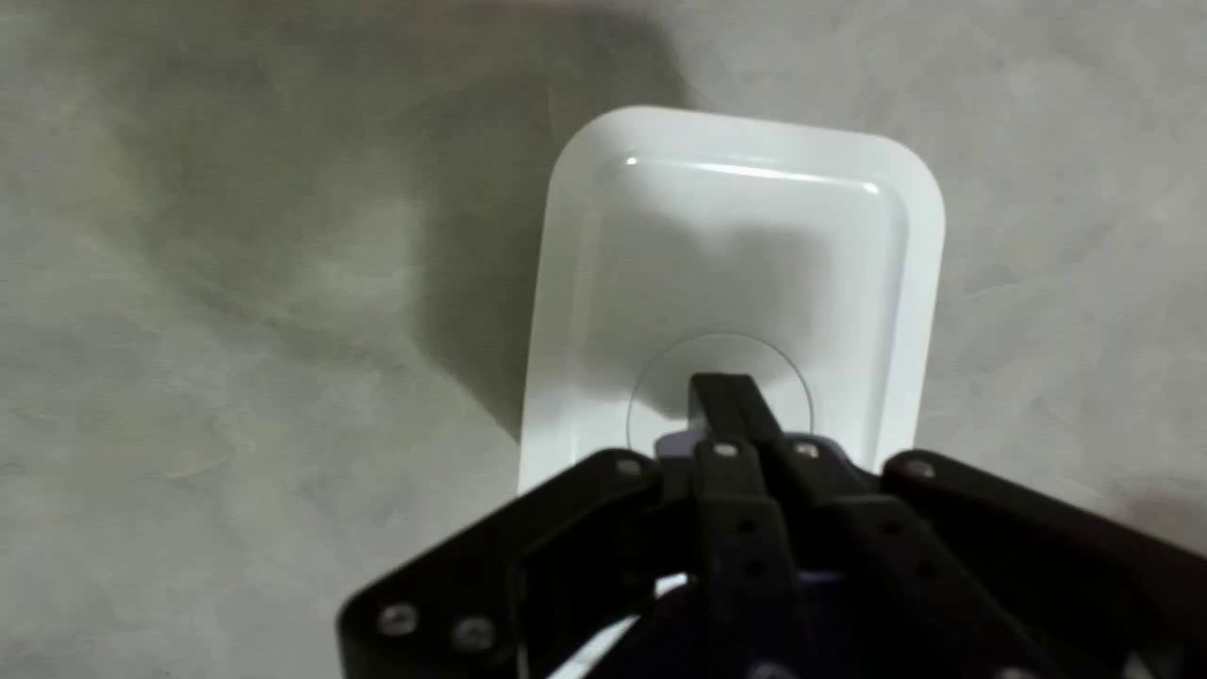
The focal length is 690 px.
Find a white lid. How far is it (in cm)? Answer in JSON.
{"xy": [730, 265], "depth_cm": 17.7}
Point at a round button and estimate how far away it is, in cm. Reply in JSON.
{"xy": [720, 356], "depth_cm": 18.2}
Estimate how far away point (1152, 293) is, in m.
0.363
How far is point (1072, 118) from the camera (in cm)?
34.6
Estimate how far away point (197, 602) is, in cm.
35.4
